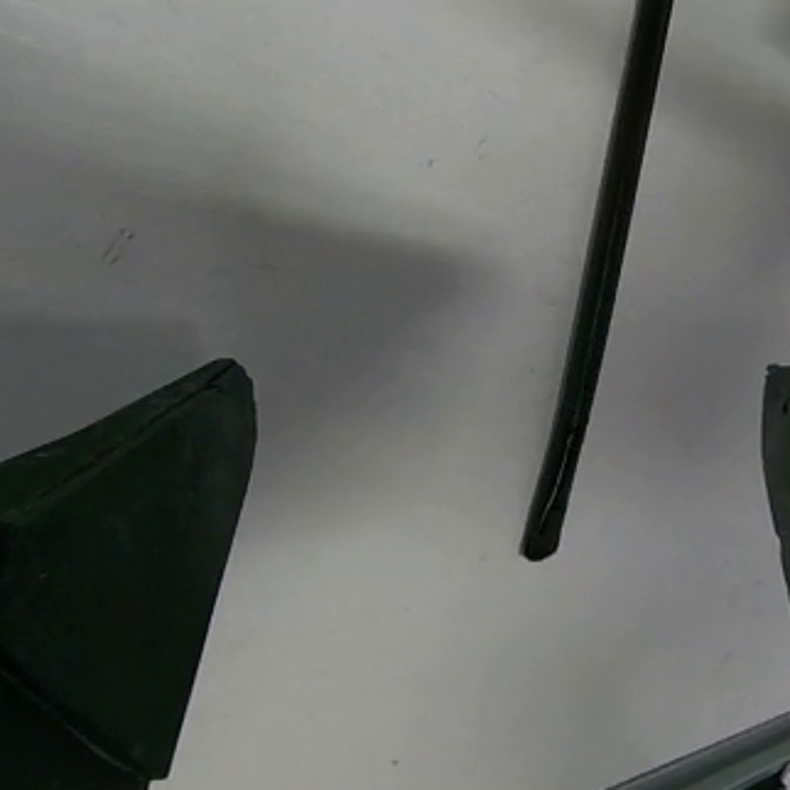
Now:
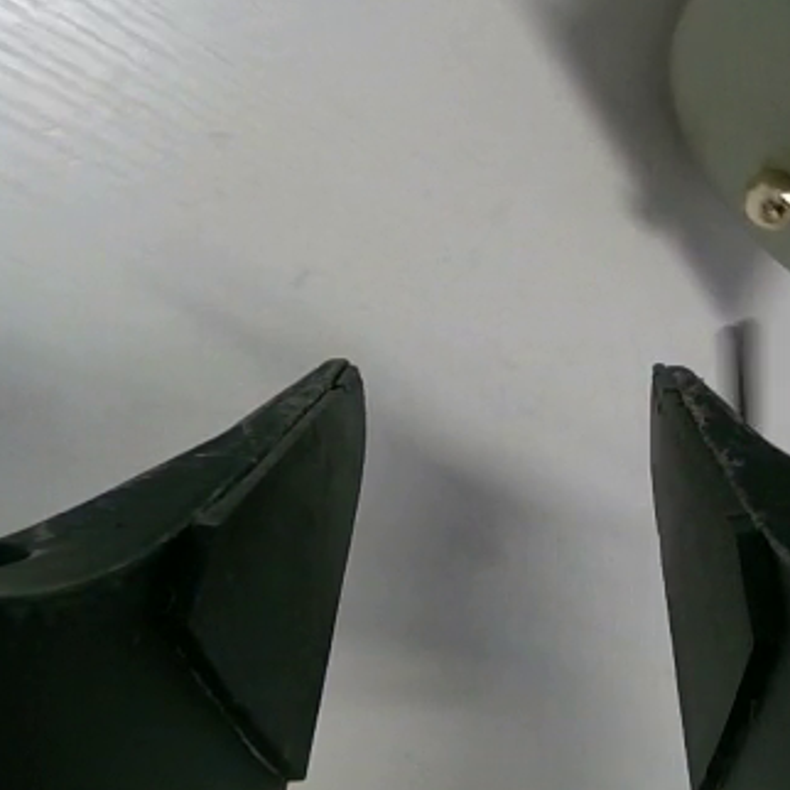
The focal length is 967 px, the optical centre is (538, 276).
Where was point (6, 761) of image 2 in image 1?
on the gripper
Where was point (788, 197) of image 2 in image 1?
out of view
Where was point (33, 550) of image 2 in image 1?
on the gripper
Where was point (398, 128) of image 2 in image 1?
out of view
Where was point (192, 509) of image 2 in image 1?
on the gripper
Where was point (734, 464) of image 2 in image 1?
on the gripper
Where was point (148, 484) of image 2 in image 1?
on the gripper
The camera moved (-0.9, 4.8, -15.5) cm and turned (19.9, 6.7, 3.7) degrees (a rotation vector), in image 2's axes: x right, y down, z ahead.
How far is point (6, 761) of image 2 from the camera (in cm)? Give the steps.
Match in image 1: it moves with the camera, so can't triangulate
Depth by eye ≈ 5.7 cm
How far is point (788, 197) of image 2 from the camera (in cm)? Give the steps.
Match in image 1: out of view, so can't triangulate
Depth by eye ≈ 36.4 cm
